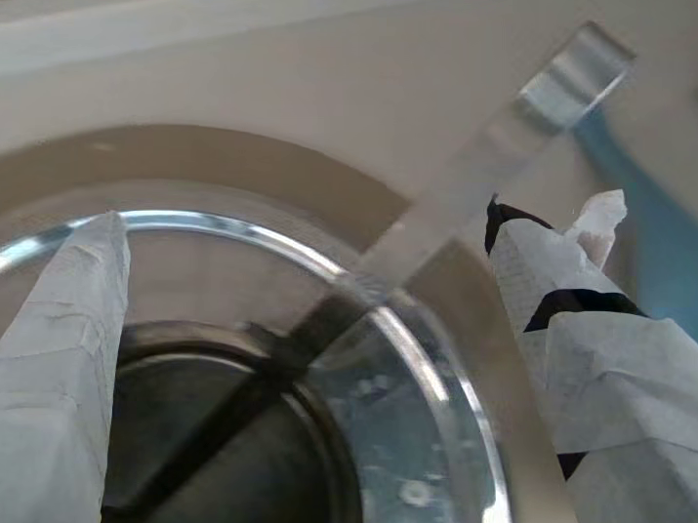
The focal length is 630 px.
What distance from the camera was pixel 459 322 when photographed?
264 mm

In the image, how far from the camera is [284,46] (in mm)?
297

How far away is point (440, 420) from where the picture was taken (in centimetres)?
24.0

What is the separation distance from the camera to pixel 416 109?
0.987 ft

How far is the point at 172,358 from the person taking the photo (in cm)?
23.6

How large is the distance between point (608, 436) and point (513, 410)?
17.5 cm

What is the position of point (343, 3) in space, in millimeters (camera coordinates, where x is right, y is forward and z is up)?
(-4, 303, 124)

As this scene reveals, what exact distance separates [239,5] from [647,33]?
0.695ft

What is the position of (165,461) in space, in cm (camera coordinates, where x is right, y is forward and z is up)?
(-6.6, 22.0, -7.2)

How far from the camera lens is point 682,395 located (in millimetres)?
80

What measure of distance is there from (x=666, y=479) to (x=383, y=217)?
0.210 meters

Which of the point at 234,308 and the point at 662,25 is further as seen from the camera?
the point at 662,25

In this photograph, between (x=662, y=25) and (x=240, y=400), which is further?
(x=662, y=25)

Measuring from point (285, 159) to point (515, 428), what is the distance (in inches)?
5.67

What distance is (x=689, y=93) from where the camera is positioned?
33.4 centimetres

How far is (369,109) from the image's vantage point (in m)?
0.296

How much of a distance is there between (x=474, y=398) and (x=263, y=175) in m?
0.126

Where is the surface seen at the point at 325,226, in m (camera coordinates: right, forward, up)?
(-0.011, 0.266, 0.015)

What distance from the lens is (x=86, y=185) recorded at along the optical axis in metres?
0.250

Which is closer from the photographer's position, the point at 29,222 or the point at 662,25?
the point at 29,222

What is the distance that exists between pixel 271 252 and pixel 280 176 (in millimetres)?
37
